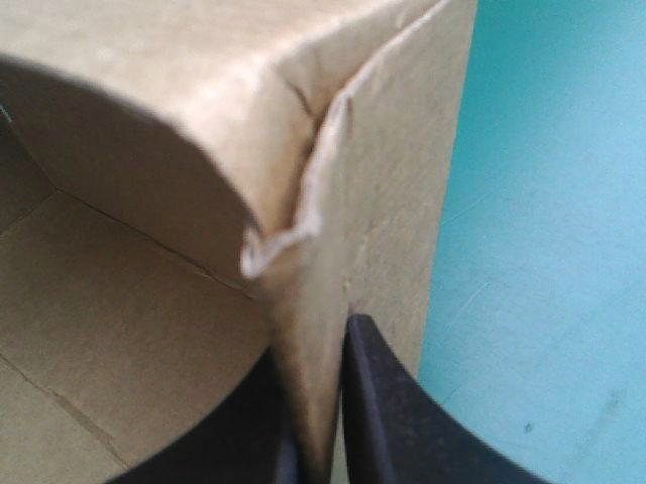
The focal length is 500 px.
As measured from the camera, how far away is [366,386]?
0.280 ft

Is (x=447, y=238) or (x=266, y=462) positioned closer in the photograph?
(x=266, y=462)

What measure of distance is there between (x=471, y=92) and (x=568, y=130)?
2.52 inches

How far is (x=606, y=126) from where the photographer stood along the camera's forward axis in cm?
29.3

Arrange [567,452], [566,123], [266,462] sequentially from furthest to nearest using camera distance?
1. [566,123]
2. [567,452]
3. [266,462]

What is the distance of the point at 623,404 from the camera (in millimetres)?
216

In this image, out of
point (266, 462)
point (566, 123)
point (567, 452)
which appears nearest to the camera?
point (266, 462)

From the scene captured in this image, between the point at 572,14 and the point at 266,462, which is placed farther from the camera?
the point at 572,14

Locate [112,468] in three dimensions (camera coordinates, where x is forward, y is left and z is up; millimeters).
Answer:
(223, 93, -111)

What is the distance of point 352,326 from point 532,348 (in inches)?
6.35

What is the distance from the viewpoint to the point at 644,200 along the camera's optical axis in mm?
265

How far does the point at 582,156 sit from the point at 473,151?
5.9 centimetres

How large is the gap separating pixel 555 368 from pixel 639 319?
0.153 ft

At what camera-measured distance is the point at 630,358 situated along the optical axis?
0.741 ft

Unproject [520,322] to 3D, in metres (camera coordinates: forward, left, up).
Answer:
(0.243, -0.096, -0.050)

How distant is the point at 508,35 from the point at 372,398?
330 mm

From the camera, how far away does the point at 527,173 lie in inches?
11.26

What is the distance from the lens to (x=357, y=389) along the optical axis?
0.09 meters

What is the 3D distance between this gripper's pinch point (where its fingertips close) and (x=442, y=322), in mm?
142

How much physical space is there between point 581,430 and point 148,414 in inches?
7.49

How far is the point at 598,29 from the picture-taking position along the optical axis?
0.33 m

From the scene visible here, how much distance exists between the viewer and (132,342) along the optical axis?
24.7 centimetres

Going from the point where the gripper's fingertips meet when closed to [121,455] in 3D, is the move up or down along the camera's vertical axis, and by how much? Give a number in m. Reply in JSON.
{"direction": "down", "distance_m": 0.073}

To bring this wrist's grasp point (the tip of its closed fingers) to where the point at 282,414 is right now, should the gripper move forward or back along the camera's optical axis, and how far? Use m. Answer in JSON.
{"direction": "back", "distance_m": 0.046}

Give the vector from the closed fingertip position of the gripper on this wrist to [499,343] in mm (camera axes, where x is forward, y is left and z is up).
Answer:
(117, -83, -28)

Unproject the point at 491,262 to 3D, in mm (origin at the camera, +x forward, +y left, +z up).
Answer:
(262, -88, -23)

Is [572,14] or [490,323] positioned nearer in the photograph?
[490,323]
